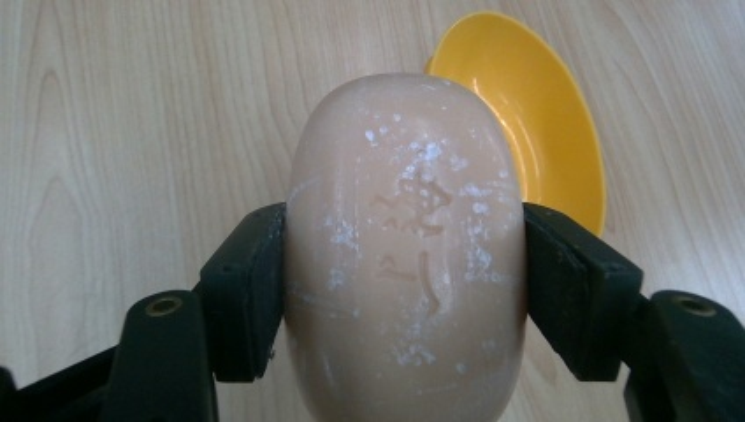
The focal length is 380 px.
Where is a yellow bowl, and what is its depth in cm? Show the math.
Pixel: (492, 57)
Opposite edges: (460, 22), (605, 212)
Span in pixels = √((605 - 460)² + (212 - 22)²) = 239 px
Actual span ≈ 10.8 cm
Depth = focal length · actual span / span in pixels = 380 · 10.8 / 239 = 17.2 cm
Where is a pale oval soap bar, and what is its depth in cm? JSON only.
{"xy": [405, 243], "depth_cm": 7.3}
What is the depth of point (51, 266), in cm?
17.7
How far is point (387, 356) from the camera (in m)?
0.070
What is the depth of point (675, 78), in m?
0.251
